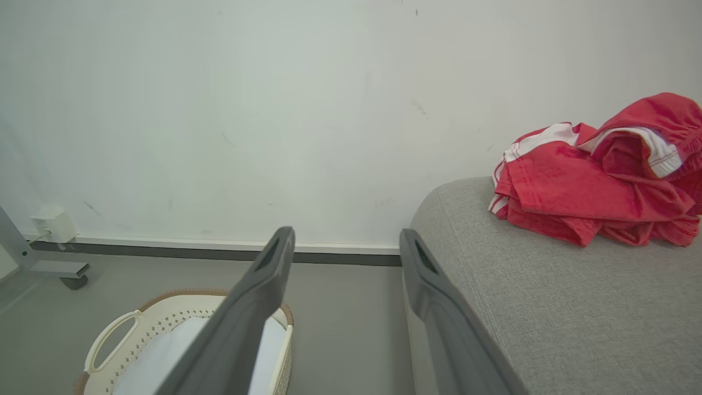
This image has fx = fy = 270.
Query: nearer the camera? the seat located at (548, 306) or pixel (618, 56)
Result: The seat located at (548, 306) is nearer.
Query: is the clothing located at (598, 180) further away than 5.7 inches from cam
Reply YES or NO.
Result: YES
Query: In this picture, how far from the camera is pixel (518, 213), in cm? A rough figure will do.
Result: Maybe 31 centimetres.
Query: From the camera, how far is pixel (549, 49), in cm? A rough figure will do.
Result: About 46 centimetres.
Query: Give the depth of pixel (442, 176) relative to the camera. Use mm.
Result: About 612 millimetres.
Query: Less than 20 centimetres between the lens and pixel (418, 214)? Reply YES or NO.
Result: NO
